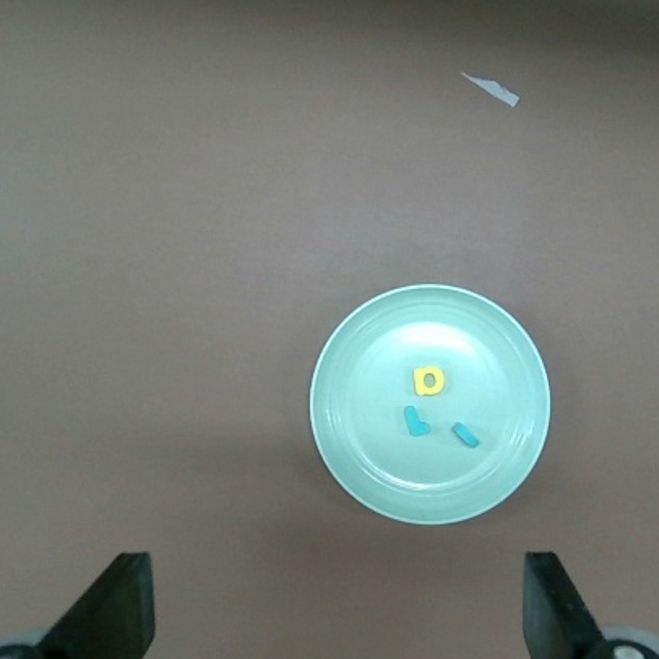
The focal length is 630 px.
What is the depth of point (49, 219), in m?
0.553
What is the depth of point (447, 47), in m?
0.547
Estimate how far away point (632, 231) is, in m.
0.542
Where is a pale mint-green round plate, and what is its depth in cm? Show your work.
Location: (413, 476)
Edges: (310, 404), (549, 404)
Apparent span = 549 - 310 = 239 px
Real span ≈ 19.8 cm
Depth = focal length * real span / apparent span = 630 * 19.8 / 239 = 52.2 cm
